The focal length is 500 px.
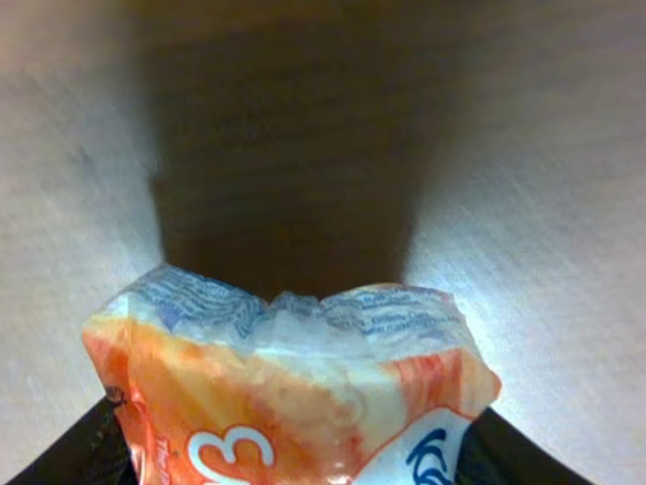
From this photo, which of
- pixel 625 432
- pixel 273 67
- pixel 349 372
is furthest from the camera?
pixel 625 432

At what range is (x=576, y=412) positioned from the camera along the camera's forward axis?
0.121 metres

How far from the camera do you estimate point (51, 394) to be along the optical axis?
119mm

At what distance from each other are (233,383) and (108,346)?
0.80 inches

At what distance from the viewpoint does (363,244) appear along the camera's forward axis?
101 mm

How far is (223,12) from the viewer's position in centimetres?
8.1

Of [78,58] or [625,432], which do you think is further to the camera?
[625,432]

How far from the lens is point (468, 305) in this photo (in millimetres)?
108

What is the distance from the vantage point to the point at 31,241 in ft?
0.328

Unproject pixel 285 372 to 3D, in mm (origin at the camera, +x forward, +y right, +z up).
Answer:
(65, -5, -17)

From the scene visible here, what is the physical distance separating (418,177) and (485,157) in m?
0.012

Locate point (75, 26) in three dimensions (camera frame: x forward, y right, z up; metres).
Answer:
(0.081, -0.043, 0.038)

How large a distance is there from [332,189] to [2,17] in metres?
0.067

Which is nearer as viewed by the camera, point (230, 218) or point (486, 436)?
point (486, 436)

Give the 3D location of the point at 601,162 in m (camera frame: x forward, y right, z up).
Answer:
(0.094, 0.050, 0.015)

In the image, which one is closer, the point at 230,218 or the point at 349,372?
the point at 349,372

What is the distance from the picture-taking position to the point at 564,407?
121 millimetres

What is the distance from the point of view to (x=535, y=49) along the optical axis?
0.085 metres

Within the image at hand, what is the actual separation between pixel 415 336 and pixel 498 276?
0.134 feet

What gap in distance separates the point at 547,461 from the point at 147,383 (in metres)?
0.053

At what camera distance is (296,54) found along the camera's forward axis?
3.32 inches

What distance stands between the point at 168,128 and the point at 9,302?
0.191ft

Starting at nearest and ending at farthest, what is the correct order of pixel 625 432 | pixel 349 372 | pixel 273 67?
pixel 349 372 → pixel 273 67 → pixel 625 432
